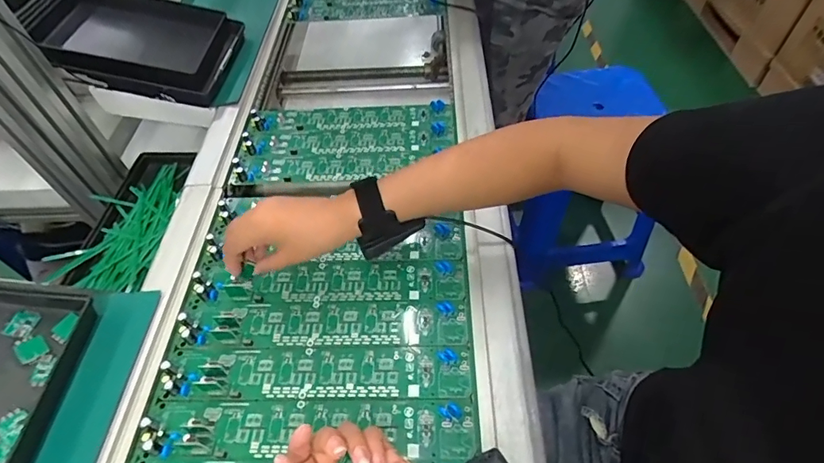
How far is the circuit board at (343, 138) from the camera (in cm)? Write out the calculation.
Edges: (238, 149), (455, 139)
True span ~ 28.2 cm
Span in the image = sqrt((455 - 238)**2 + (149 - 139)**2) = 217 px
Focal length ~ 460 px
Distance = focal length * true span / span in the image = 460 * 28.2 / 217 = 59.8 cm
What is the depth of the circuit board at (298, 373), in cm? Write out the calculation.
Edges: (160, 373), (473, 373)
True span ~ 28.2 cm
Span in the image = 473 - 160 = 313 px
Distance = focal length * true span / span in the image = 460 * 28.2 / 313 = 41.4 cm
